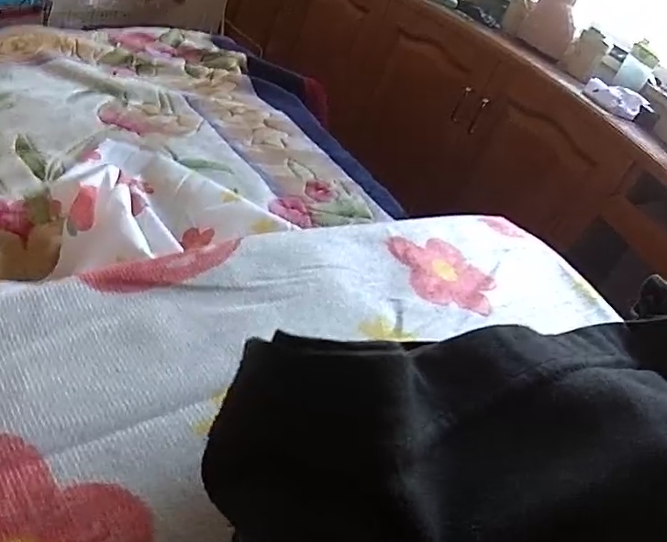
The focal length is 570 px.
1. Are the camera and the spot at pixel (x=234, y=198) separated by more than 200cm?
no
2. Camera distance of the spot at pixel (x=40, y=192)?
58.8cm
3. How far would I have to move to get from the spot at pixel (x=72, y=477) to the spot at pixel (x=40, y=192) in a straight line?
56.2cm
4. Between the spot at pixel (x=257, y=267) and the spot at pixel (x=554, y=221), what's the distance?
109.2cm
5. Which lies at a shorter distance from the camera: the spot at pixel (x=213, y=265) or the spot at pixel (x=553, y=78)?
the spot at pixel (x=213, y=265)
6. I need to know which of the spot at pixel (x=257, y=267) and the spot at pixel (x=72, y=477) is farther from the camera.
the spot at pixel (x=257, y=267)
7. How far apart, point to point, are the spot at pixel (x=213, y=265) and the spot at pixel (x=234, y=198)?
45.8cm
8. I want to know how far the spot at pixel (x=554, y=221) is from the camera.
116.7cm
